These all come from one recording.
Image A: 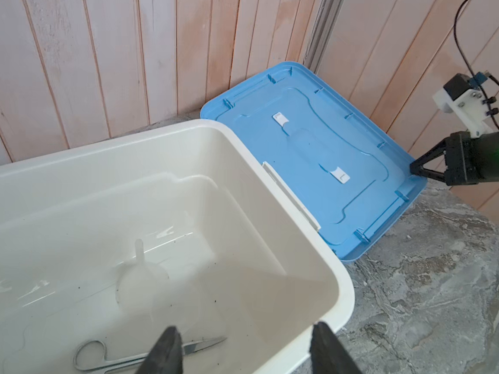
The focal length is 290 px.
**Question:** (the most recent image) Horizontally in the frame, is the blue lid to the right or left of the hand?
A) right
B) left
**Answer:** A)

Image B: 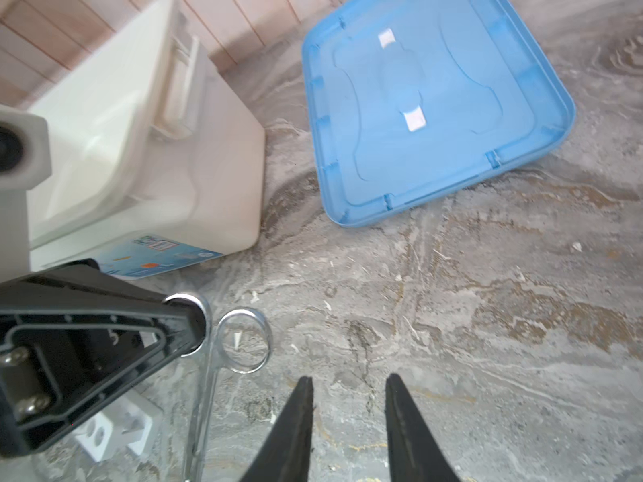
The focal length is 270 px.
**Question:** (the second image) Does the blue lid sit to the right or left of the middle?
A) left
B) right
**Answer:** B)

